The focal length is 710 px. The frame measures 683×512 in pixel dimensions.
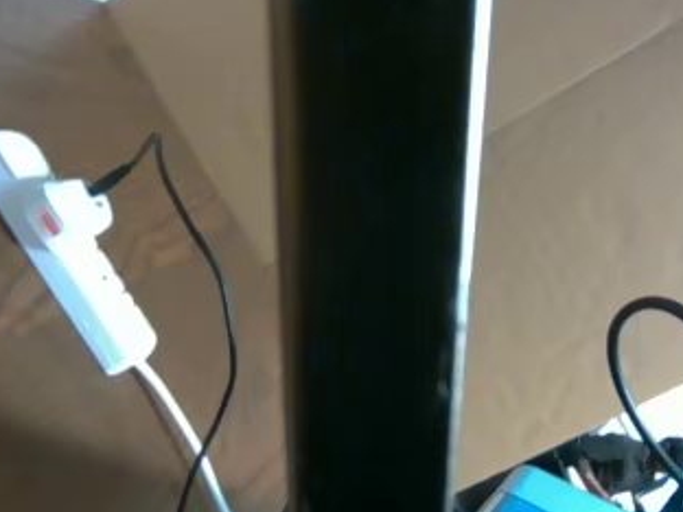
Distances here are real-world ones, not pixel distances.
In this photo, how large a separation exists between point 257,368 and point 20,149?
35.6 centimetres

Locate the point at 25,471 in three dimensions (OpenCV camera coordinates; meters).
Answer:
(-0.194, 0.133, 0.439)

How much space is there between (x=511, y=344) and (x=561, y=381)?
83 millimetres

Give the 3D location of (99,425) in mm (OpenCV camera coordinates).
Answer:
(-177, 125, 523)

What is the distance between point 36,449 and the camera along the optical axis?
1.496ft

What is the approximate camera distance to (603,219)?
0.87m

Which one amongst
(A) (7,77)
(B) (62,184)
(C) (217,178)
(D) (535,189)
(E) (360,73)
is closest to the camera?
(E) (360,73)

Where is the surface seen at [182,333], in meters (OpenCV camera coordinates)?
(-0.154, 0.076, 0.699)

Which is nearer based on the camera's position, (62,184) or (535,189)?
(62,184)

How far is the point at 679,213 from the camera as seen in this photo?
0.85m

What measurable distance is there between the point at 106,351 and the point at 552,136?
23.02 inches

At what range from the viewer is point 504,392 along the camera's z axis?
951 millimetres

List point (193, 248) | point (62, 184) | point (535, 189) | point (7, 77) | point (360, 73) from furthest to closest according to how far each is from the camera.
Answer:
point (535, 189)
point (193, 248)
point (7, 77)
point (62, 184)
point (360, 73)

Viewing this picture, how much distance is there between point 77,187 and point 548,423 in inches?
26.88

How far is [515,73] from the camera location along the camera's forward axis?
2.837 feet

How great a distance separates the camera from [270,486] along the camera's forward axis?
27.34 inches

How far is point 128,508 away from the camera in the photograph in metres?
0.50

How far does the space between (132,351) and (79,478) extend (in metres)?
0.12

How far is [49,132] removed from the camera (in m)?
0.68

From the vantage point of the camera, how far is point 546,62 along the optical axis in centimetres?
85.6

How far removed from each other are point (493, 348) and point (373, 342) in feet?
3.02

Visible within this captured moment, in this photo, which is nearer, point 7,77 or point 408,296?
point 408,296
